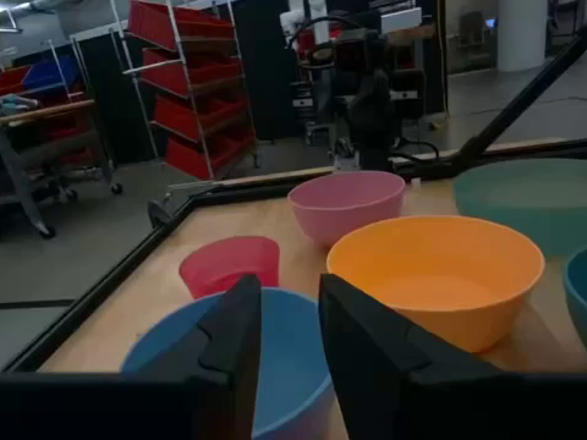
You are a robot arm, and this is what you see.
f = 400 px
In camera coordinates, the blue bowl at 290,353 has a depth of 1.1 ft.
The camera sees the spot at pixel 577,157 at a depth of 2.3 ft.
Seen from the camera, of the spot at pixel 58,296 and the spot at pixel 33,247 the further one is the spot at pixel 33,247.
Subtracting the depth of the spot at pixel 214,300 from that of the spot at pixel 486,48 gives 16.6 ft.
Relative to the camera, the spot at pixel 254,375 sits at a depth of 0.3 ft.
